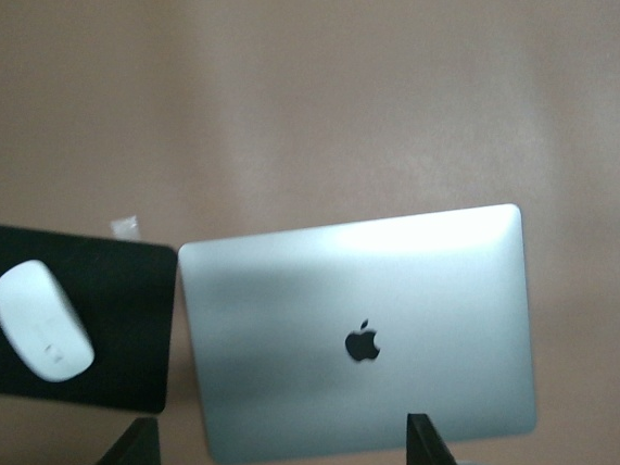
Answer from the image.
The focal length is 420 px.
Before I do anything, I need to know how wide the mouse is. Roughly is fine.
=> ~6 cm
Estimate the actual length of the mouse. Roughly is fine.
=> ~11 cm
